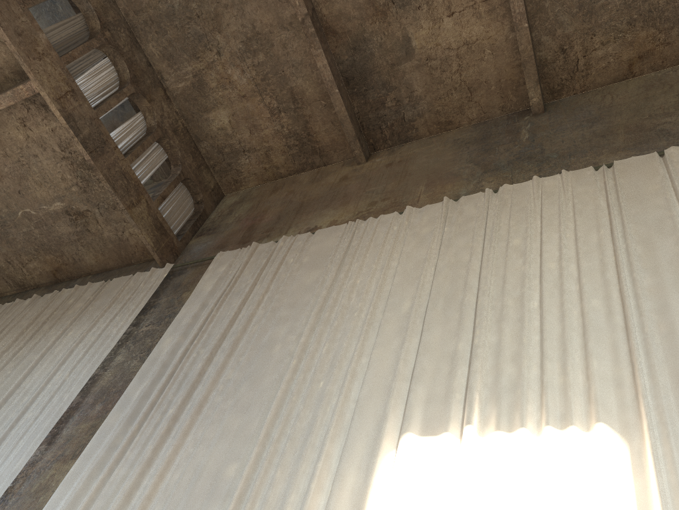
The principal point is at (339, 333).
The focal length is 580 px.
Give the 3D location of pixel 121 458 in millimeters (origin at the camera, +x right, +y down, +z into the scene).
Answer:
(-2497, 1427, 6680)

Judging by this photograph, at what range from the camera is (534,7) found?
8.91m

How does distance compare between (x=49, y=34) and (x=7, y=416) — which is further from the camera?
(x=49, y=34)

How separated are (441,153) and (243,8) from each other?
4.19 metres

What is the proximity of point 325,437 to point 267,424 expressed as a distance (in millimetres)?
782

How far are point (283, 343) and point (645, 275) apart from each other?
3.98m

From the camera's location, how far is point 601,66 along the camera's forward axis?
9.24 m

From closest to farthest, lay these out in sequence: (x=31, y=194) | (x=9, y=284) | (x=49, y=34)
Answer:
1. (x=49, y=34)
2. (x=31, y=194)
3. (x=9, y=284)

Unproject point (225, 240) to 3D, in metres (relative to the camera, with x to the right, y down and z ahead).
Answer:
(-2.12, -1.73, 10.78)

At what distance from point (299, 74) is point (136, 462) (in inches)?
293

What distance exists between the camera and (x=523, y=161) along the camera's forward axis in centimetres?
860

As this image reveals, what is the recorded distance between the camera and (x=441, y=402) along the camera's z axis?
212 inches

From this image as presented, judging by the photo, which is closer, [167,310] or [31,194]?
[167,310]

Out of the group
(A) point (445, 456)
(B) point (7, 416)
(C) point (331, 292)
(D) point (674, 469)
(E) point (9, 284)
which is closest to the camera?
(D) point (674, 469)

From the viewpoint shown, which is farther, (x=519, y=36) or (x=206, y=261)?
(x=206, y=261)

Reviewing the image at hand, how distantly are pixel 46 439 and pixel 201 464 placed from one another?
3215mm

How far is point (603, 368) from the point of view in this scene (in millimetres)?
4952

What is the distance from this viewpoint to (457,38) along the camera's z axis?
31.0ft

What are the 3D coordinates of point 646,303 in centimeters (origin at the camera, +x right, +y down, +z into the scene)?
(279, -27, 531)

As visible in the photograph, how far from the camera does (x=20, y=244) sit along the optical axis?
475 inches

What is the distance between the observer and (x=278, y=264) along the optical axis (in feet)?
28.6

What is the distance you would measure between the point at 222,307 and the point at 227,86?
4965mm

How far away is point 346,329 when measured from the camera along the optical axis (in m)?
6.82
